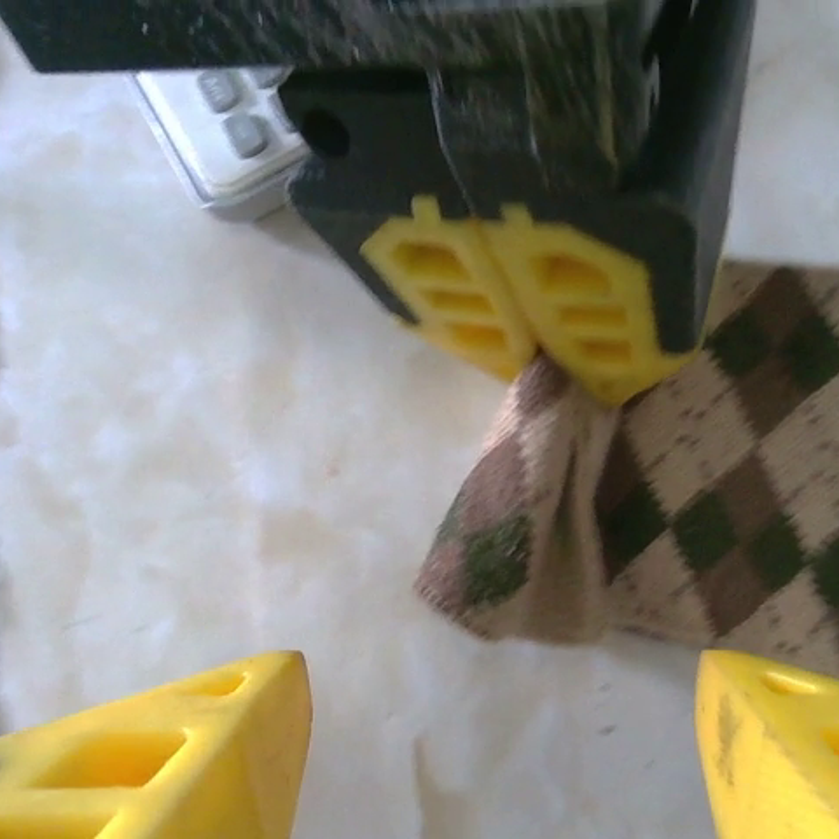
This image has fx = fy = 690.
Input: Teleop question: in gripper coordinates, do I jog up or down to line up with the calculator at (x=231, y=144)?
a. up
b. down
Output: a. up
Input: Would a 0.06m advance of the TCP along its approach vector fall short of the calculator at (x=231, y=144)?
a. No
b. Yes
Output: b. Yes
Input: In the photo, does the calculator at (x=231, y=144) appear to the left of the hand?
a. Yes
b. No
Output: a. Yes
